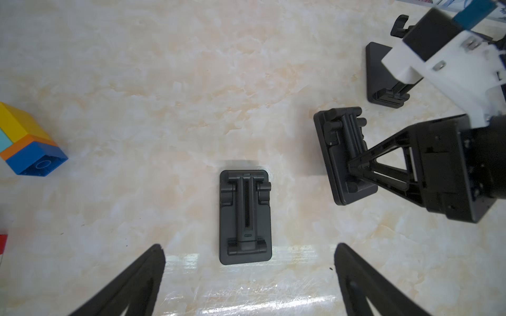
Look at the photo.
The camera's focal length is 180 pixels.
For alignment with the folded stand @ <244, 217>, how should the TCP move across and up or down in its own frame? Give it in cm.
Left 0.7 centimeters / down 8.1 centimeters
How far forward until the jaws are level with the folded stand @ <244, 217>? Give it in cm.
10.5 centimeters
